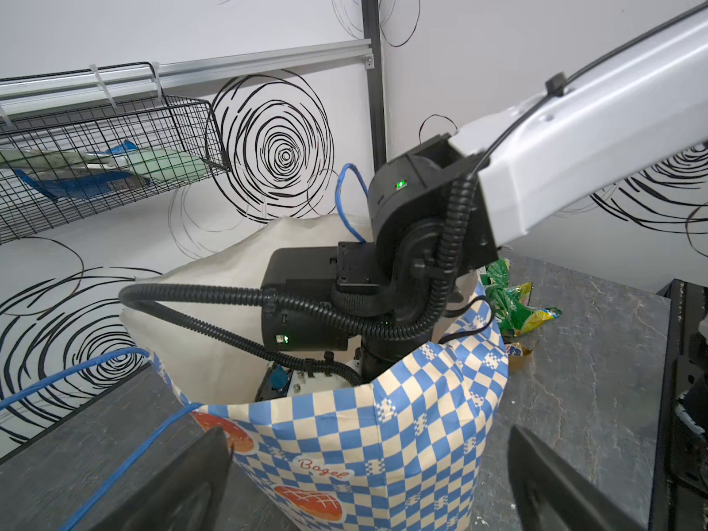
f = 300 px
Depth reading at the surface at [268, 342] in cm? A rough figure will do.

22

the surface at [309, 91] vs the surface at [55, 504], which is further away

surface at [309, 91]

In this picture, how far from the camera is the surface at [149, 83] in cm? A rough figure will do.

47

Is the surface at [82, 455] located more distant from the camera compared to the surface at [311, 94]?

No

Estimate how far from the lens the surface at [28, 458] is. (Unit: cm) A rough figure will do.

46

